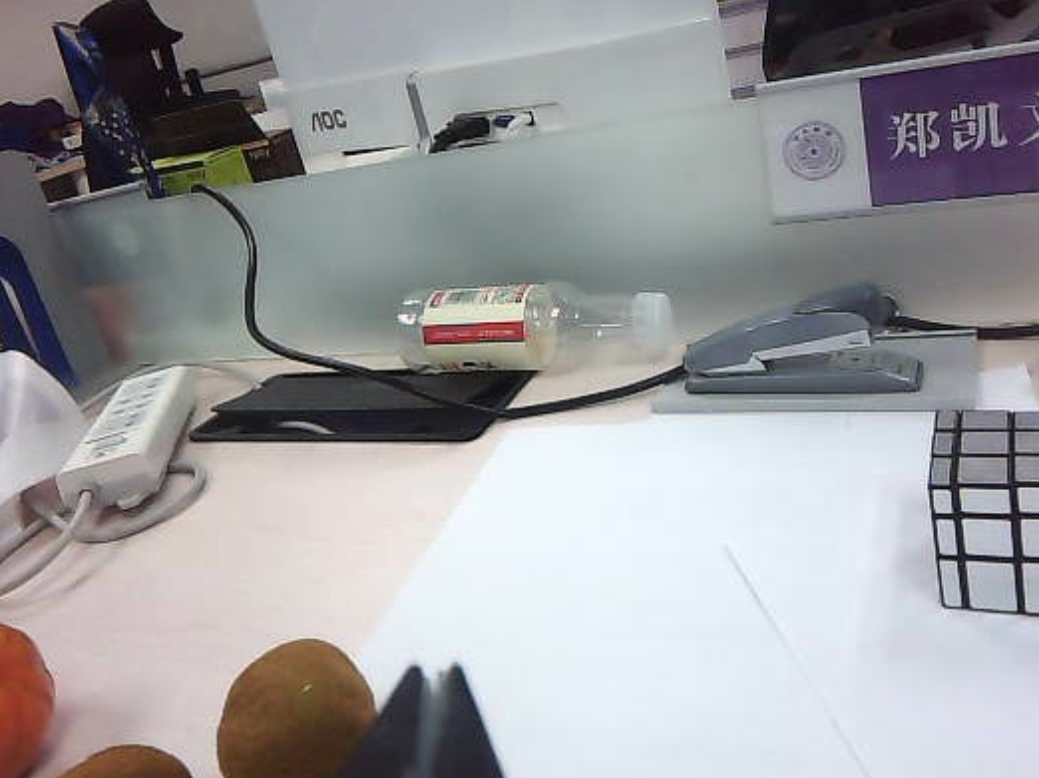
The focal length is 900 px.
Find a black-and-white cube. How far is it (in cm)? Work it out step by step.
Pixel: (1024, 512)
Opposite edges: (1020, 412), (1020, 613)
Size in the image = 613 - 412 = 201 px
Actual size ~ 7.7 cm
Distance from the camera = focal length * actual size / size in the image = 900 * 7.7 / 201 = 34.5 cm
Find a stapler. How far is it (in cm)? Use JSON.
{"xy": [811, 349], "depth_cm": 53.3}
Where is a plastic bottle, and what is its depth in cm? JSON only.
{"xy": [524, 319], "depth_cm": 64.2}
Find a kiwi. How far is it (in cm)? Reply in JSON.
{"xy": [293, 725], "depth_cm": 32.4}
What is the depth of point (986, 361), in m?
0.531
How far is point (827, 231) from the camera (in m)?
0.585
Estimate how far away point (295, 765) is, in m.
0.321
